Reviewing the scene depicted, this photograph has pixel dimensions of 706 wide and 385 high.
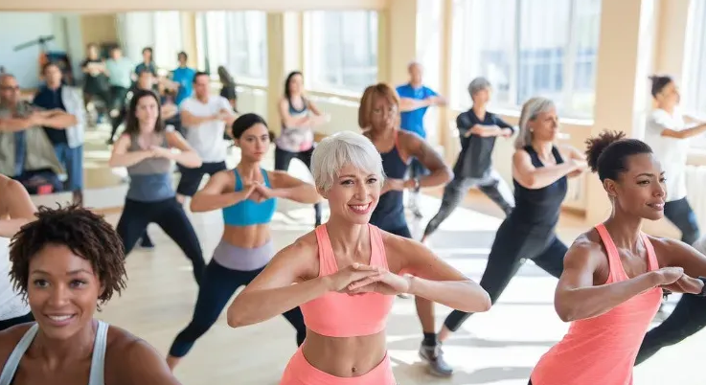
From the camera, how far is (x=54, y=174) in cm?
584

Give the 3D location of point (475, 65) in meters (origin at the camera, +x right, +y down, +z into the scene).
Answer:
(1.28, -1.33, 8.06)

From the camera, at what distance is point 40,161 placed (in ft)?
18.6

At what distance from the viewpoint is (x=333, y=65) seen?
8.38m

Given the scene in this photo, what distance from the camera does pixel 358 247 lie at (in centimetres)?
205

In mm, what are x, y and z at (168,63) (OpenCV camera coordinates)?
(-1593, -1110, 6572)

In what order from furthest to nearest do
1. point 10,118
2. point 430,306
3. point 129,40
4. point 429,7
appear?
1. point 429,7
2. point 129,40
3. point 10,118
4. point 430,306

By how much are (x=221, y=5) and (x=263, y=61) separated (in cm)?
72

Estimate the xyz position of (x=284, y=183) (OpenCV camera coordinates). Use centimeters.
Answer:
(-29, -4, 331)

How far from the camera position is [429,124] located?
7.99 m

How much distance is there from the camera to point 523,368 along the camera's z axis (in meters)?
3.66

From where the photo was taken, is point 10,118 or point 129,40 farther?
point 129,40

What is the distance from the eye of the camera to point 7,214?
8.33ft

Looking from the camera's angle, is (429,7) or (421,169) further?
(429,7)

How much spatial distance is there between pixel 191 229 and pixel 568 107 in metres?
4.26

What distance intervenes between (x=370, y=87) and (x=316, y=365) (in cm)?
198

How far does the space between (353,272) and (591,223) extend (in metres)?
4.83

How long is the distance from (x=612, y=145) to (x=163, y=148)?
2.73m

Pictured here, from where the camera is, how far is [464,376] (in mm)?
3569

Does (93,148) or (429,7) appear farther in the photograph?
(429,7)

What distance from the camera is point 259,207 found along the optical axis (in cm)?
324

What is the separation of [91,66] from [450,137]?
366cm

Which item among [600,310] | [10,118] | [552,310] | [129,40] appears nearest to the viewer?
[600,310]
